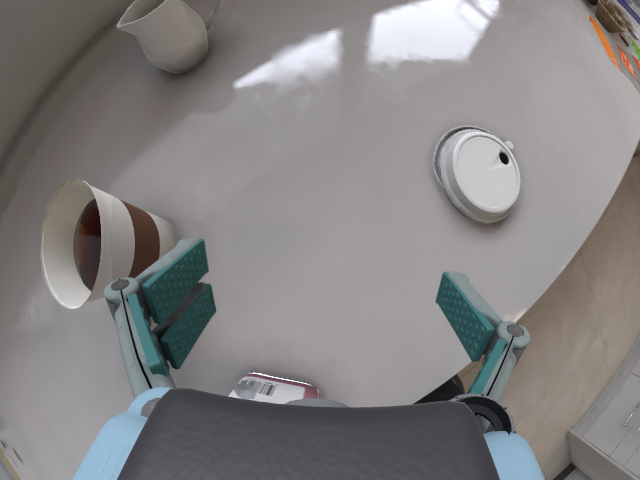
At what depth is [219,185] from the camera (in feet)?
0.752

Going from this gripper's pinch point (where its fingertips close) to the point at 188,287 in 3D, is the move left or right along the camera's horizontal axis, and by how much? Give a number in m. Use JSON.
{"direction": "left", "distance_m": 0.062}

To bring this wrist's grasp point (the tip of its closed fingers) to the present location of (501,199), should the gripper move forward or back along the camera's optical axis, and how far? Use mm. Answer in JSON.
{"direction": "forward", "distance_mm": 68}

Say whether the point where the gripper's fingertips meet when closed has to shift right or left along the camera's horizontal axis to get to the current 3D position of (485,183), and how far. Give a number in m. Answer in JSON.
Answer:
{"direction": "right", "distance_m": 0.144}

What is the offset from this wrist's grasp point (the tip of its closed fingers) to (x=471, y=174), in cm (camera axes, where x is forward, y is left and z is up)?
(7.1, -13.0, 7.9)

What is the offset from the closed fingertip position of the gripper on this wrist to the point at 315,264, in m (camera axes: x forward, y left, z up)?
(0.090, 0.006, 0.002)

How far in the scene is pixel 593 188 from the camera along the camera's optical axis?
20.8 cm

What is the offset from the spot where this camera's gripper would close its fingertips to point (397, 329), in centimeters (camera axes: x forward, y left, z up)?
(8.3, -6.5, -5.5)

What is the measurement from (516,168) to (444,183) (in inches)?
3.18

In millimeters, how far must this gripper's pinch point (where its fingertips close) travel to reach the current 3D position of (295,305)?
98

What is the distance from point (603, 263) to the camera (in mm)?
958

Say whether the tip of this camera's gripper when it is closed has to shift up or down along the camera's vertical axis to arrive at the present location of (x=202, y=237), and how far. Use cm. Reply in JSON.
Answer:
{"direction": "up", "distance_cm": 2.4}

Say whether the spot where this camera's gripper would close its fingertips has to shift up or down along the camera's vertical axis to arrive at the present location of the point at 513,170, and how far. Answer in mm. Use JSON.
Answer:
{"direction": "up", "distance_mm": 88}

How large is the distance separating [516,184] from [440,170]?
79 mm

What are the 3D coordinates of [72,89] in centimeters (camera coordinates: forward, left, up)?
(25.7, 42.0, 25.6)

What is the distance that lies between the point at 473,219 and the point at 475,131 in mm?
87

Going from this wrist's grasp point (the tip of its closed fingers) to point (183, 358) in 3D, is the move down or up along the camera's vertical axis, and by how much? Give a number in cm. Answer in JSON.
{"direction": "down", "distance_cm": 3.1}

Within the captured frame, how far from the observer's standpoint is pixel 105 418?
0.734 ft

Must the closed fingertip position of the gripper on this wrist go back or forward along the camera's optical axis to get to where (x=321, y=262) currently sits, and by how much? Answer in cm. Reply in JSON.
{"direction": "forward", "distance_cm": 9.0}

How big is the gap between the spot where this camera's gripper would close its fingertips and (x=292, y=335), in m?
0.110
